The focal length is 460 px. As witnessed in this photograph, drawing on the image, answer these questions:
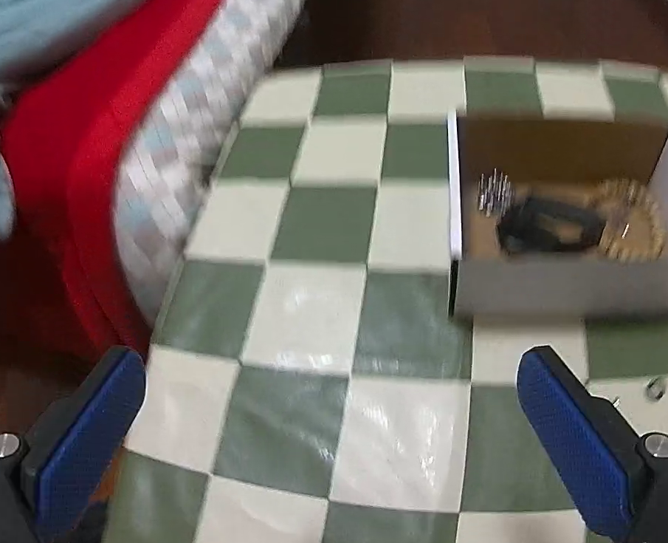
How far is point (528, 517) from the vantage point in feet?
0.708

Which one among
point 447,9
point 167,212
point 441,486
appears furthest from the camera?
point 447,9

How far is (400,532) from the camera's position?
0.227m

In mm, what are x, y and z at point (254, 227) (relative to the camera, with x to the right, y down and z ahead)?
(-65, -35, 363)

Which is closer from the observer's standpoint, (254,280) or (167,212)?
(254,280)

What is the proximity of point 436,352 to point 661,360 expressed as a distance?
15.9cm

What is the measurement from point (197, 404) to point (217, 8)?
55.5 cm

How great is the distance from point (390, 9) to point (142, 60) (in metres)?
1.192

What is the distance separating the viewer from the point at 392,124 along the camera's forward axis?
15.76 inches

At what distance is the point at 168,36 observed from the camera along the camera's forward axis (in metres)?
0.503

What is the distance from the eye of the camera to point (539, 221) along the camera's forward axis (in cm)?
27.1

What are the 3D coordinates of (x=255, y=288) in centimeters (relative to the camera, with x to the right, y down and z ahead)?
(-5.8, 1.3, 33.1)

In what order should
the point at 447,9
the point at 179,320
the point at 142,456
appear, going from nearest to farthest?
the point at 142,456 → the point at 179,320 → the point at 447,9

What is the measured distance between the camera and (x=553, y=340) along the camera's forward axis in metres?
0.269

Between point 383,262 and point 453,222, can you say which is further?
point 383,262

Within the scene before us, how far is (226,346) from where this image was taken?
0.310 metres

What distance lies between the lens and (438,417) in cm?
26.0

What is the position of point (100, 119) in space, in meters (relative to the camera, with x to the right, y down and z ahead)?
(-0.246, -0.153, 0.410)

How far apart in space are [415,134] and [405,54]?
3.201 feet

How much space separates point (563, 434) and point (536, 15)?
159.0 centimetres

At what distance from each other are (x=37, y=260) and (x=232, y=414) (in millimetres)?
335

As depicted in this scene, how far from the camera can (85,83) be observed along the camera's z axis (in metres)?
0.459

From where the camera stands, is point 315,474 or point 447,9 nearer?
point 315,474
